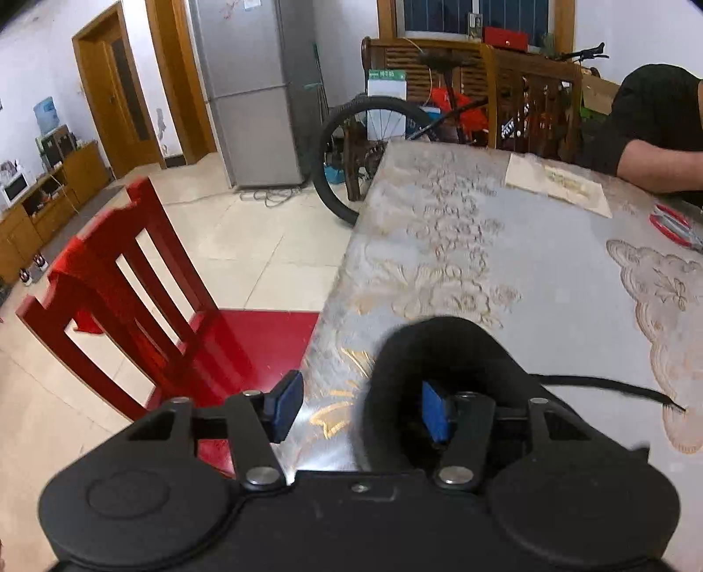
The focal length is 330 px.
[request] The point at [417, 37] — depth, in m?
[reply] The point at [417, 37] sits about 1.617m away.
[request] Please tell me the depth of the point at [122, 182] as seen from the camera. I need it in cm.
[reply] Looks like 254.6cm.
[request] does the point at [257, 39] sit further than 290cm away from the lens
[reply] No.
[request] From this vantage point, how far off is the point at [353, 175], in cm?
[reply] Roughly 164.8cm.
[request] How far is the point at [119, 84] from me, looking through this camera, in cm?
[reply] About 202.7cm.
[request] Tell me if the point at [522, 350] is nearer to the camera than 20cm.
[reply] No.
